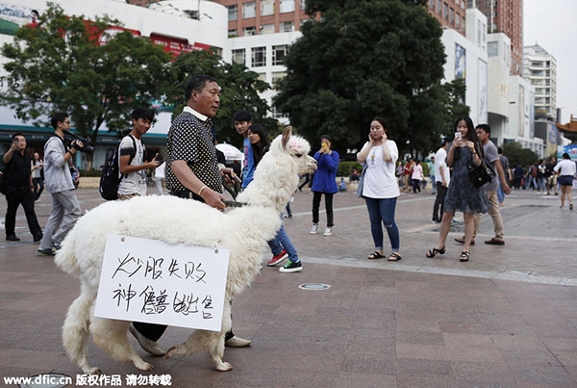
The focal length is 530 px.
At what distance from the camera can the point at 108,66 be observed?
32.8 m

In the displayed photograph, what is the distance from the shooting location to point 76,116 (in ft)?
107

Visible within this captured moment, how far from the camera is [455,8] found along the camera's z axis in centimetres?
7706

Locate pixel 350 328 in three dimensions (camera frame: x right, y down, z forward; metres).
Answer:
(0.53, 1.14, 4.47)

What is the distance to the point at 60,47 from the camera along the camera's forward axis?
32031 millimetres

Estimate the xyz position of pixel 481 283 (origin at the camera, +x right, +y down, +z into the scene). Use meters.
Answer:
(2.27, 1.05, 6.22)

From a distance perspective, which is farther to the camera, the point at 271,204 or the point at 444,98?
the point at 444,98

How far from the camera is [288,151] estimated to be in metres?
3.64

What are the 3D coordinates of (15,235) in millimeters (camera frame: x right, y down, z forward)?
(-5185, 786, 10039)

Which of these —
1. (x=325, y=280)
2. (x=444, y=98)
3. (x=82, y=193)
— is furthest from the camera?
(x=444, y=98)

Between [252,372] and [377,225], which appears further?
[377,225]

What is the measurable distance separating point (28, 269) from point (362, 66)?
29.8 meters

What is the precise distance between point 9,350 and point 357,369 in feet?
8.32

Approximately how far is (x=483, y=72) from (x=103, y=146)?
56238 millimetres

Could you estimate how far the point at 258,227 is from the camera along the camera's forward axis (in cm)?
351

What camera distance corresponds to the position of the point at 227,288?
11.1ft

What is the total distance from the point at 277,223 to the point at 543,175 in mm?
31235

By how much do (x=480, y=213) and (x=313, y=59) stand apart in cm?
2886

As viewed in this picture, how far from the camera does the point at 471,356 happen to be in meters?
3.83

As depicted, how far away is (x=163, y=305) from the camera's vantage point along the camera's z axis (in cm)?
326

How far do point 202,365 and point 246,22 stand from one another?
234 ft

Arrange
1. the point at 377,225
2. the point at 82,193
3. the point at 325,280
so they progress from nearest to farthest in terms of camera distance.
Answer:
the point at 325,280 → the point at 377,225 → the point at 82,193

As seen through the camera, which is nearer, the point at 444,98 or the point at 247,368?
the point at 247,368
